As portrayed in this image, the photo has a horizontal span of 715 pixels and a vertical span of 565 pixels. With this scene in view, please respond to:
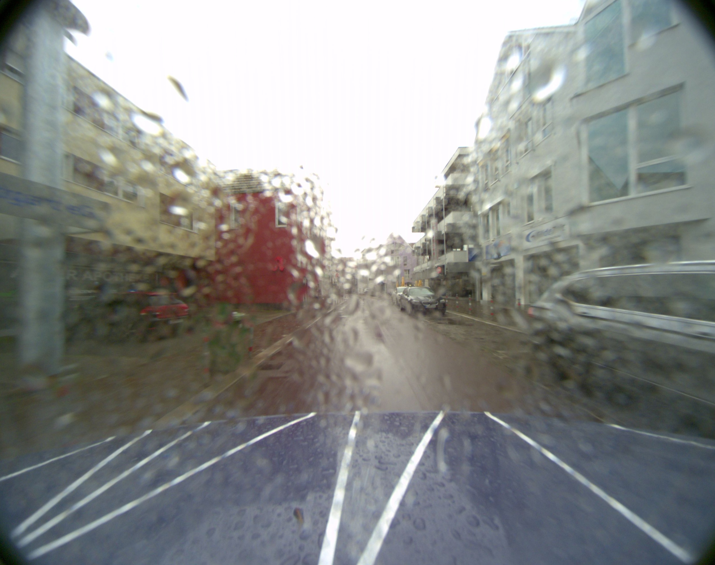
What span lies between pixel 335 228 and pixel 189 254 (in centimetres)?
1908

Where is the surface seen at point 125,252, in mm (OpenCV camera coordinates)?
(-11043, -1553, 11862)

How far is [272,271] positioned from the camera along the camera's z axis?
57.2 ft

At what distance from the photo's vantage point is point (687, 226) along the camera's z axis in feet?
20.7

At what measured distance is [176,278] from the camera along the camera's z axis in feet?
58.5

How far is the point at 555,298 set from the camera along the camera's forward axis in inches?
149

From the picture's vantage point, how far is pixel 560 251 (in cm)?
1071

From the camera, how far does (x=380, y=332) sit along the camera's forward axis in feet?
29.2

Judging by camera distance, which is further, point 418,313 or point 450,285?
point 450,285

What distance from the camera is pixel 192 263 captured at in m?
17.7

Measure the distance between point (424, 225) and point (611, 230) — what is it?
2792 cm

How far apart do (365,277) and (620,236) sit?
70.7m

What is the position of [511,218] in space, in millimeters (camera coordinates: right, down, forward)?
(9231, -4021, 15249)

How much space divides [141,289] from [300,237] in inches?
382

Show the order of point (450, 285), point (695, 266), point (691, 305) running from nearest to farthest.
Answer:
point (691, 305), point (695, 266), point (450, 285)

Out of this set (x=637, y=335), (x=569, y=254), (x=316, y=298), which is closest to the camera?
(x=637, y=335)

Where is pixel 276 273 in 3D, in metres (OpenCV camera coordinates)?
(-5.74, -0.84, 17.51)

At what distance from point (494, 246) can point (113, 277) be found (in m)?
20.7

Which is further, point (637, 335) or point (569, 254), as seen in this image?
point (569, 254)

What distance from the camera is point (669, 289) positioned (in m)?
2.40

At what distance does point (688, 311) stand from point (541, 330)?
161 cm

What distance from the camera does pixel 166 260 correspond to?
17.9m
